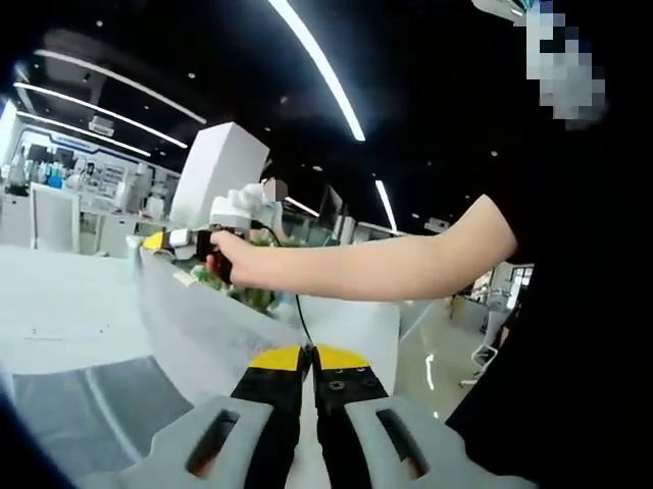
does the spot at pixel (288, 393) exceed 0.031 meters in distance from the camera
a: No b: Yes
b
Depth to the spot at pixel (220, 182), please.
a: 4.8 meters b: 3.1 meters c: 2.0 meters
b
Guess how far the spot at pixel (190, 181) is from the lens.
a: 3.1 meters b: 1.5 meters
a
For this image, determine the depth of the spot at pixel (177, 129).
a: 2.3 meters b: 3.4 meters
b
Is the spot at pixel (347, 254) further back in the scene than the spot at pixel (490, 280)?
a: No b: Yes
a
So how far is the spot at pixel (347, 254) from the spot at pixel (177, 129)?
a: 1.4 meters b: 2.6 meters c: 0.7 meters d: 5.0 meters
d
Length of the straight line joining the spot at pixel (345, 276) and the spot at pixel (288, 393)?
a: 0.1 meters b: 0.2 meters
b
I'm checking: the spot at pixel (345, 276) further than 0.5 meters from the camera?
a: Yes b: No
b
